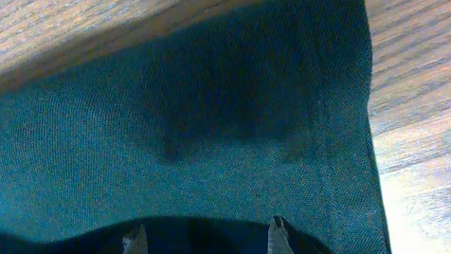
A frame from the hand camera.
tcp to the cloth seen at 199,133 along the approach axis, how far 3.9 cm
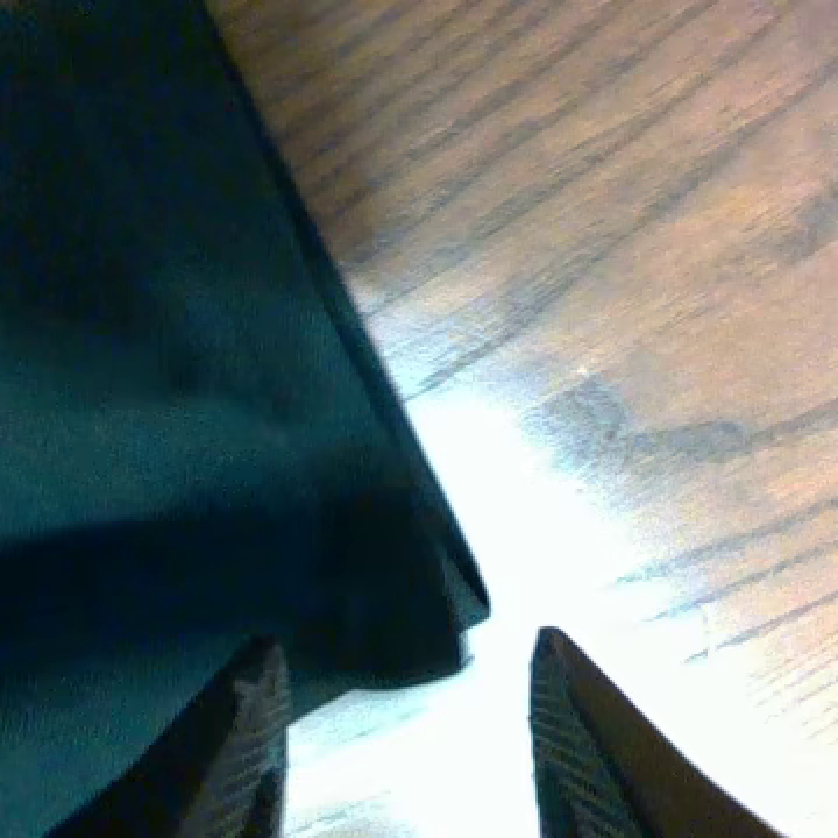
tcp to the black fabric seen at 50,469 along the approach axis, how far 4.3 cm
